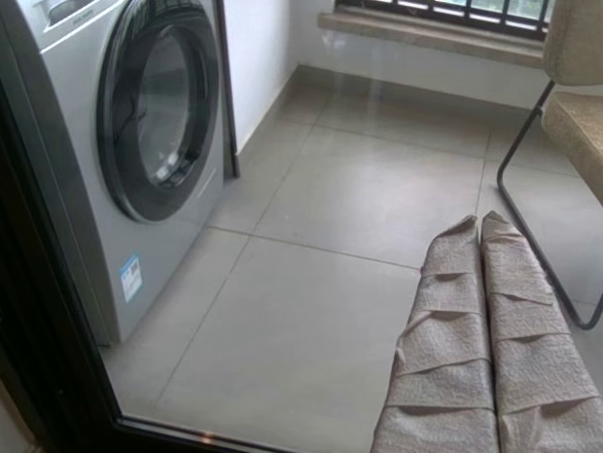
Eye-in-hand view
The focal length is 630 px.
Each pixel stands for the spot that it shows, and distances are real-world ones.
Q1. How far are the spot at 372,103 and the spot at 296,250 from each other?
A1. approx. 0.65 m

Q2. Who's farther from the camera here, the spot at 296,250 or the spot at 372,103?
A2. the spot at 372,103

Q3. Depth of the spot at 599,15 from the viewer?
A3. approx. 1.44 m

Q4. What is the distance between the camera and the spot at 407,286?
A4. approx. 1.53 m

